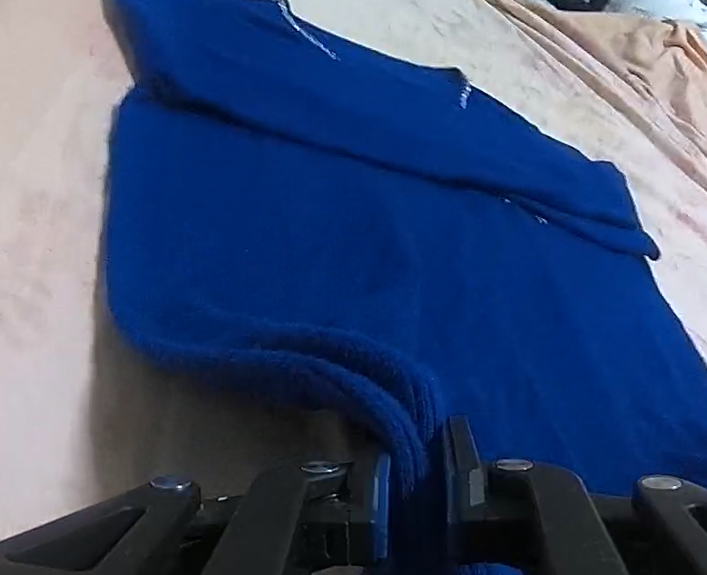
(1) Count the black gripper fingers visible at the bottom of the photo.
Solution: There are two black gripper fingers.
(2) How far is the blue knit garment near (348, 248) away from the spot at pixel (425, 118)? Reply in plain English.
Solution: They're about 194 mm apart.
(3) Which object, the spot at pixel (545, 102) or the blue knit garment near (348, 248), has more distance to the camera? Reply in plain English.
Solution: The farther one is the spot at pixel (545, 102).
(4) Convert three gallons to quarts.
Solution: 12 quarts
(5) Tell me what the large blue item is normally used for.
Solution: Wearing on the upper body
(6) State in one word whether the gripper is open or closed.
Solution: Closed
